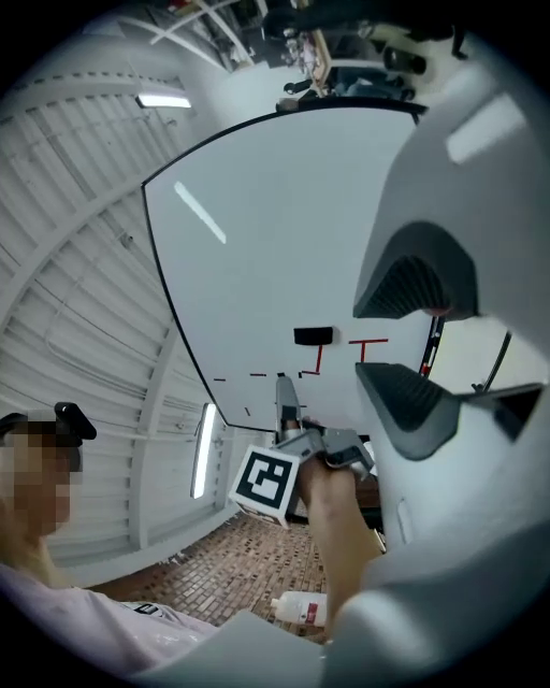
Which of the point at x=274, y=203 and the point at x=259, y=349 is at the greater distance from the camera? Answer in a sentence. The point at x=259, y=349 sits farther back.
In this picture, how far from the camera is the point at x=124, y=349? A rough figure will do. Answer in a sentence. I'd estimate 125 cm.
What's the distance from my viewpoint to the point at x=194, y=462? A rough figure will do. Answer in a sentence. The camera is 150 cm from the point at x=194, y=462.
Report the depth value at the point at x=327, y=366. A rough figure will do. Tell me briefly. Around 52 cm.
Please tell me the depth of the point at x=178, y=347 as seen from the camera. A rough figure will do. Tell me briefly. Roughly 176 cm from the viewpoint.
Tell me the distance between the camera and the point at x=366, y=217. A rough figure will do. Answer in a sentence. The depth is 30 cm.
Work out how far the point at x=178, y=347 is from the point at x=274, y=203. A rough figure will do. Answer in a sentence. That's roughly 186 cm.
